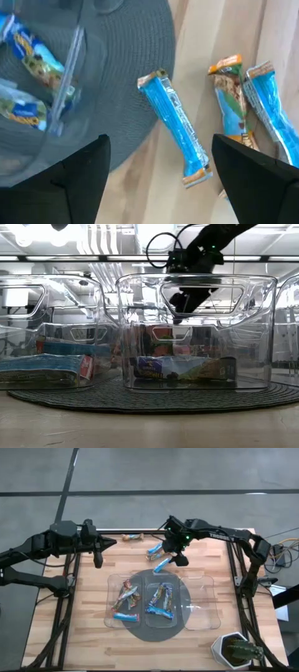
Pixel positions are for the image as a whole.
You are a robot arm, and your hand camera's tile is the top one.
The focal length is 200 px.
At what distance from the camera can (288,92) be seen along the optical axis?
0.23 m

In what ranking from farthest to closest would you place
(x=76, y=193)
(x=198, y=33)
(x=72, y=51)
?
(x=198, y=33) > (x=72, y=51) > (x=76, y=193)

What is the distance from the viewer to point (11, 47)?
0.797 ft

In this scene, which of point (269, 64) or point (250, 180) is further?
point (269, 64)

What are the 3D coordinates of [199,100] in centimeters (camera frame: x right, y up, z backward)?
(5.8, 1.3, -24.0)

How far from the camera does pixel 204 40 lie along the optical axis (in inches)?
9.73

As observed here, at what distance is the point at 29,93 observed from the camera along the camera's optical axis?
0.794ft

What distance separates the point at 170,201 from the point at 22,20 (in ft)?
0.94

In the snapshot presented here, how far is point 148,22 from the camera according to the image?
9.91 inches

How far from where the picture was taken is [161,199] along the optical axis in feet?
0.76

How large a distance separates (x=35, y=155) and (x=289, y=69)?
0.32m

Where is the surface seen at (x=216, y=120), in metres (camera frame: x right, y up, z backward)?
(0.078, -0.010, -0.236)

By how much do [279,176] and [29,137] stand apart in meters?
0.25

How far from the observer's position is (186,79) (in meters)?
0.24

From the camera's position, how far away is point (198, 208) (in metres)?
0.23

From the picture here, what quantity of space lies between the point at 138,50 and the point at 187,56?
60 mm

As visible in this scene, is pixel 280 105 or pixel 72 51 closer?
pixel 72 51
